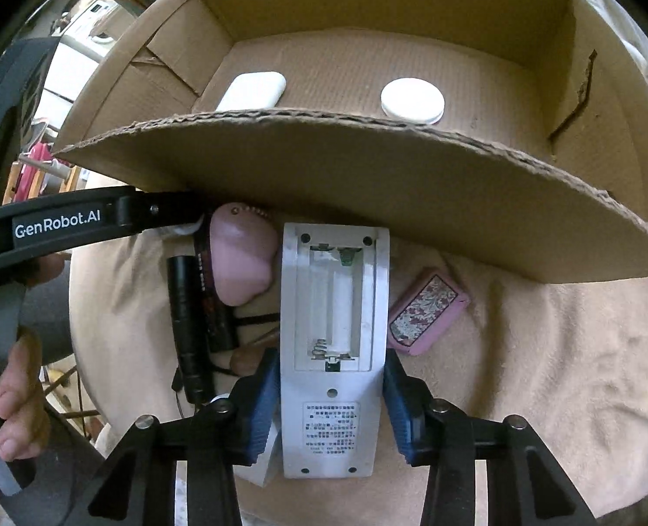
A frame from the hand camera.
Question: How far is point x=310, y=198 from where the picture was taken?
A. 3.9 in B. 39.2 in C. 18.1 in D. 8.4 in
Answer: A.

Question: Is point x=366, y=396 farther from the camera than point x=418, y=65, or is it the other way around?
A. point x=418, y=65 B. point x=366, y=396
Answer: A.

Question: Can you tell how far point x=328, y=505 is from the camera?
A. 2.8 in B. 4.5 in
Answer: B.

Question: Find the distance between point x=349, y=351 and the camera.
A. 4.2 in B. 6.0 in
Answer: A.

Question: What is the distance between the camera and point x=152, y=373?
A. 4.0 in B. 6.2 in
Answer: B.

Question: Could you estimate how far point x=459, y=231 is from the camera?
A. 3.3 in B. 7.1 in
Answer: A.

